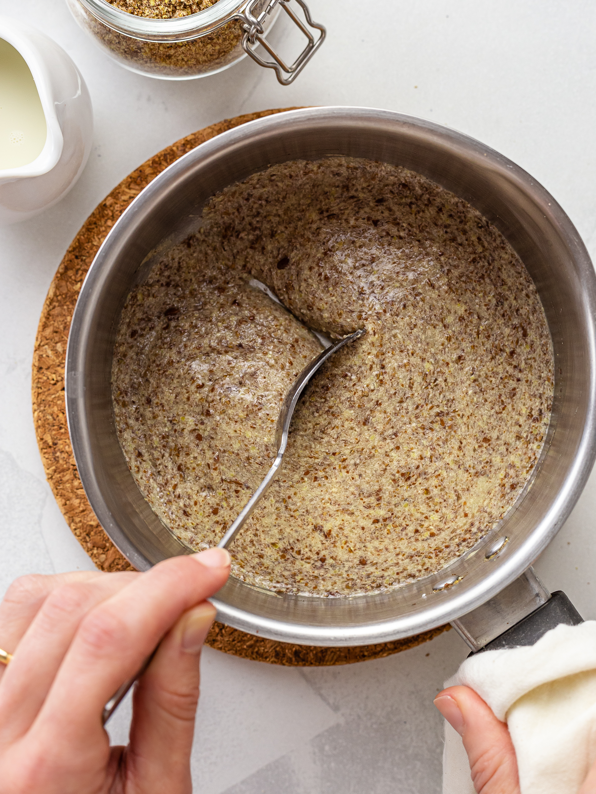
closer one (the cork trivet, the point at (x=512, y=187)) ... point at (x=512, y=187)
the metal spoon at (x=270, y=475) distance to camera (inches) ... 11.4
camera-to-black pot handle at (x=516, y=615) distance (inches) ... 11.0
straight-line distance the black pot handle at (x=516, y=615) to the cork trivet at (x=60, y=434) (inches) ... 6.8
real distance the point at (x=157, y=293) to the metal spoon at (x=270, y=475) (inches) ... 2.9
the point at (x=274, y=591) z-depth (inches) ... 11.8
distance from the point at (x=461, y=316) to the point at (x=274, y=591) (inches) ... 4.6
